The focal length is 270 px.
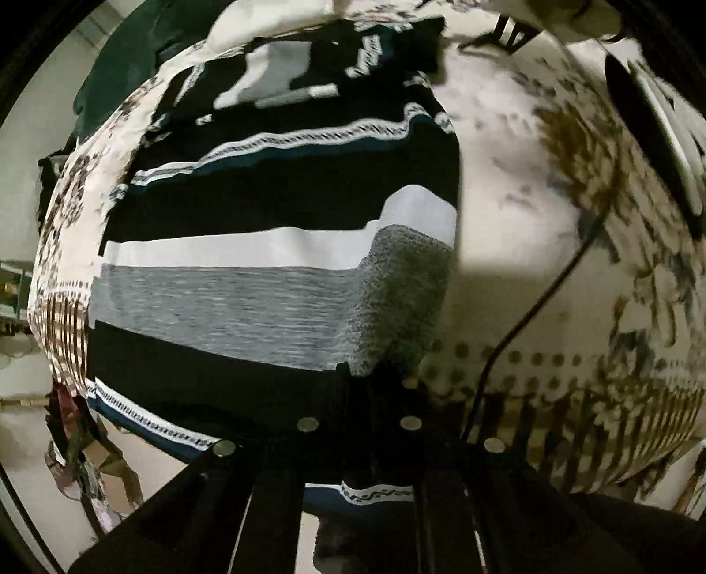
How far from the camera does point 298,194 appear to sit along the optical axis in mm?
199

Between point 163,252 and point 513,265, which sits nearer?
point 513,265

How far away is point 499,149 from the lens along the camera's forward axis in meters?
0.17

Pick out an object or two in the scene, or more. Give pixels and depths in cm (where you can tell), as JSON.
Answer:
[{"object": "floral bedspread", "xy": [521, 212], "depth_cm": 15.7}, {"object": "knit sweater", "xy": [274, 212], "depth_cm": 19.9}, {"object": "thin black cable", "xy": [536, 307]}]

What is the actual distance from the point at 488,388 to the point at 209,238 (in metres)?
0.24

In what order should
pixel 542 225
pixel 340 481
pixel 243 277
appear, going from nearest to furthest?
pixel 340 481
pixel 542 225
pixel 243 277

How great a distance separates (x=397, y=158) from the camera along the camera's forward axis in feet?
0.60

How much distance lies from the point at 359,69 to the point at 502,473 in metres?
0.31

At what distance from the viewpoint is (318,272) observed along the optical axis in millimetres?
183

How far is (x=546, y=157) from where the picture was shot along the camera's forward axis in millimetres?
162

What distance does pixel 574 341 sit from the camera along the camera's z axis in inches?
5.37

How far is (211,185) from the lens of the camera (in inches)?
8.08

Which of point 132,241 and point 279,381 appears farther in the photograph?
point 132,241

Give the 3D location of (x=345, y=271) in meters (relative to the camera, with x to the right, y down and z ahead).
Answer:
(-0.007, -0.018, 0.178)

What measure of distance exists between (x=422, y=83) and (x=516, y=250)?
175 mm

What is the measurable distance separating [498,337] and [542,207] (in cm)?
10.4

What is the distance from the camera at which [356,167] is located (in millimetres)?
192

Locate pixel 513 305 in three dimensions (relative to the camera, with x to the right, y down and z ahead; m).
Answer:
(0.101, 0.004, 0.150)
